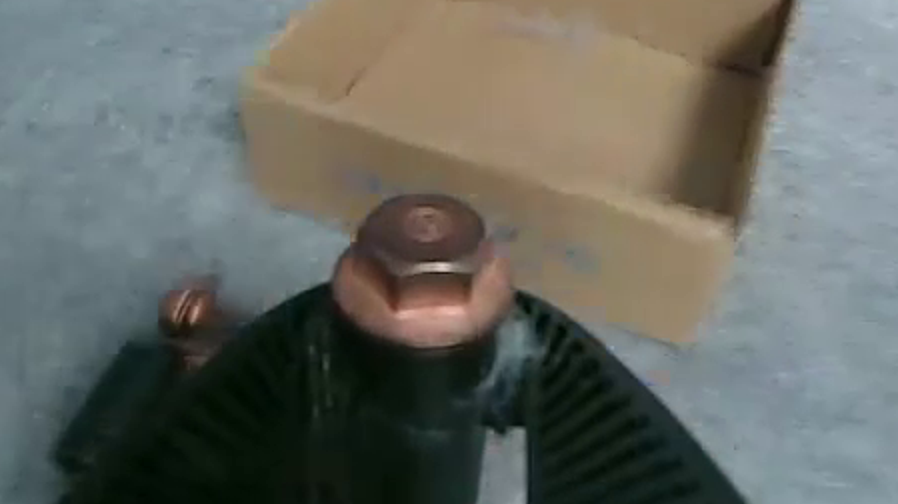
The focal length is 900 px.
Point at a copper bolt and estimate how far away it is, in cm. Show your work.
Location: (421, 279)
Endpoints: (359, 231), (499, 319)
Size in pixels = sqrt((499 - 359)^2 + (319 - 231)^2) = 165 px
Physical size ≈ 1.9 cm
Depth = focal length * physical size / size in pixels = 900 * 1.9 / 165 = 10.4 cm
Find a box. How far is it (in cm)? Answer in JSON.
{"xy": [551, 65], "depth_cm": 37.2}
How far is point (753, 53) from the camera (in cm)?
36.1
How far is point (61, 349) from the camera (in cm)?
26.2
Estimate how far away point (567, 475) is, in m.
0.093
